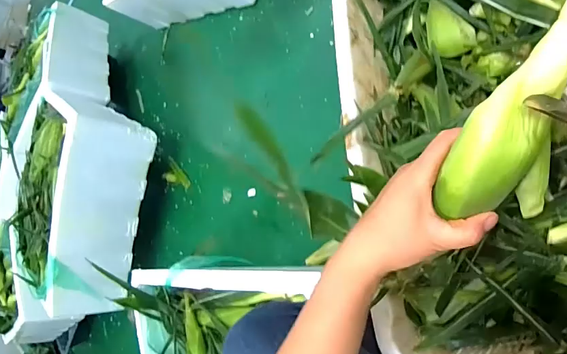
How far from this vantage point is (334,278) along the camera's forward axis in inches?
13.76

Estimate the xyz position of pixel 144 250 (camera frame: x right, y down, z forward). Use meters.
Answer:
(-0.565, 0.277, 1.578)

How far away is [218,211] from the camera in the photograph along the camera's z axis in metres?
1.267

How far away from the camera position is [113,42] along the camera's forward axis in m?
2.005

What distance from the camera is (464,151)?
28.6 cm

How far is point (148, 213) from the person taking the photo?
1531mm

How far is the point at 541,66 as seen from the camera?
230 mm

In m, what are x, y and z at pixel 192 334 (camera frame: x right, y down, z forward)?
(-0.252, 0.388, 1.002)

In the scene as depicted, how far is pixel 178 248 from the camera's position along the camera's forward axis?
1.418 m

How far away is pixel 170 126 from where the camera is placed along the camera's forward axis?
1506 millimetres

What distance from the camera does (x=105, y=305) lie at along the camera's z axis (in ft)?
4.042

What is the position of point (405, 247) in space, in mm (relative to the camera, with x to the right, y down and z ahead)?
(96, 57, 323)
